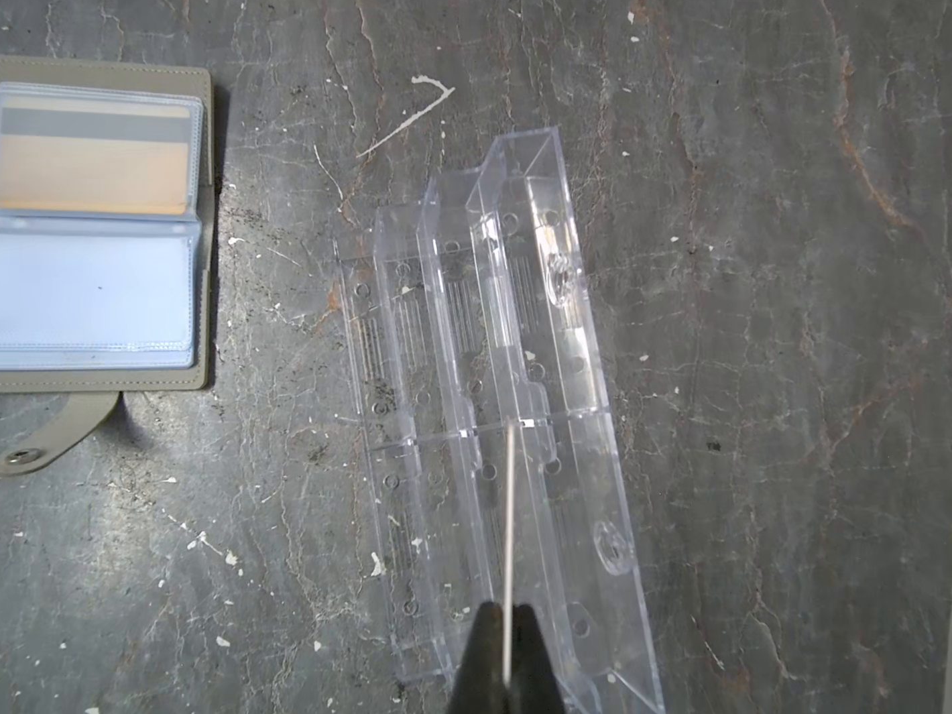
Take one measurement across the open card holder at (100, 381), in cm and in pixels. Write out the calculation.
Actual size ≈ 17.8 cm
Edges: (87, 435), (104, 62)
Size in pixels = sqrt((104 - 87)^2 + (435 - 62)^2) = 373 px
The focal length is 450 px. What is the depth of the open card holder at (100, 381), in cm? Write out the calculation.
Distance from the camera = focal length * actual size / size in pixels = 450 * 17.8 / 373 = 21.5 cm
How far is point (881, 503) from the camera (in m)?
0.279
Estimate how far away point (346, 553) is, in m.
0.233
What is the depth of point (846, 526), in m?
0.274
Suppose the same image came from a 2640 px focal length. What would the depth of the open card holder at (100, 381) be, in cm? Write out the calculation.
Distance from the camera = focal length * actual size / size in pixels = 2640 * 17.8 / 373 = 126.0 cm
